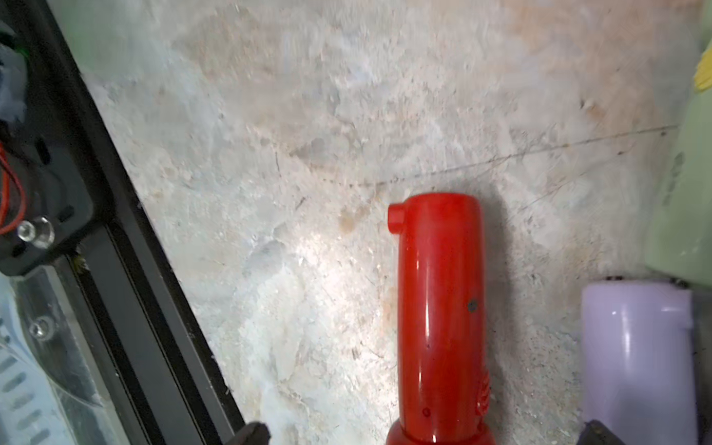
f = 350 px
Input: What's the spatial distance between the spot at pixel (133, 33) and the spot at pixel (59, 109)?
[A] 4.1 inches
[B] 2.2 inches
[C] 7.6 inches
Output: B
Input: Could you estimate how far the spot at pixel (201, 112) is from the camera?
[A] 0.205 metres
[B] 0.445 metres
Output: A
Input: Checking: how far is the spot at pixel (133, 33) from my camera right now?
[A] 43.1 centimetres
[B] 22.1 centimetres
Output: B
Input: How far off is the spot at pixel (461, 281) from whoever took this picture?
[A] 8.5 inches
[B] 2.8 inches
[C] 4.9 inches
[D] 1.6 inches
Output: C
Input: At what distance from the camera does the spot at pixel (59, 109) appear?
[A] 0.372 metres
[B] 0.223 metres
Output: B
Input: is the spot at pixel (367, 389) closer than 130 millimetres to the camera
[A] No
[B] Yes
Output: A
